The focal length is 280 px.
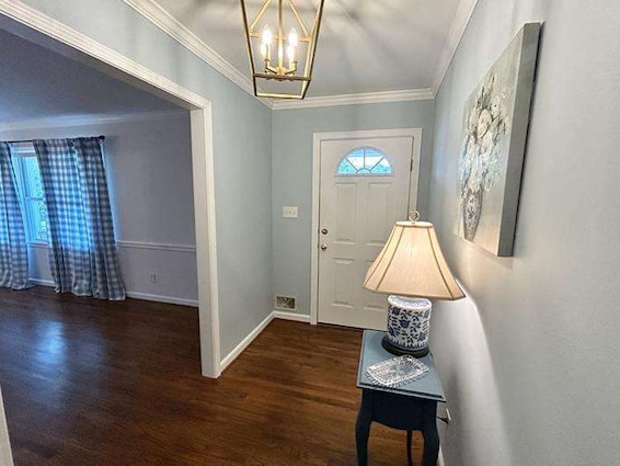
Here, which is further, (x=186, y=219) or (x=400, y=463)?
(x=186, y=219)

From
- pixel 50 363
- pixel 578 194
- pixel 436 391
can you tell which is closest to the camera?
pixel 578 194

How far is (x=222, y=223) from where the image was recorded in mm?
2216

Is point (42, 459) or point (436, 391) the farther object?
point (42, 459)

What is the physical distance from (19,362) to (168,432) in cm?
174

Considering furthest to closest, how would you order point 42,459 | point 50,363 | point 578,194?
1. point 50,363
2. point 42,459
3. point 578,194

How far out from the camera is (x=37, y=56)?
1951 mm

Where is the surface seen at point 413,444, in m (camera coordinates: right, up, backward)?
(0.61, -1.25, -1.64)

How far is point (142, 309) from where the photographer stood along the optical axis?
11.5ft

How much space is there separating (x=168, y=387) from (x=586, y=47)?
2659mm

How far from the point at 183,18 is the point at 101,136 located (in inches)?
110

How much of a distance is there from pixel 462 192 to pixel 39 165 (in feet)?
16.2

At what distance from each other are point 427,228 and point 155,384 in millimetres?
2220

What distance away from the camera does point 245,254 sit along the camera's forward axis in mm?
2600

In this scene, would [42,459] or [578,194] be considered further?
[42,459]

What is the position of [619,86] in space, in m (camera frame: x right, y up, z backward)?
(0.48, 0.23, -0.45)

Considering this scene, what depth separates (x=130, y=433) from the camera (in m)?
1.67

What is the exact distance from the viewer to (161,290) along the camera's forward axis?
3.81 meters

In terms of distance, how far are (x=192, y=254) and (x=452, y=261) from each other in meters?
3.10

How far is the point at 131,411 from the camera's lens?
184 centimetres

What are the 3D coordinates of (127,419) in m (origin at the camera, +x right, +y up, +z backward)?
(-1.16, -1.19, -1.78)

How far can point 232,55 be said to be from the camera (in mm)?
2010

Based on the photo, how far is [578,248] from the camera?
534mm
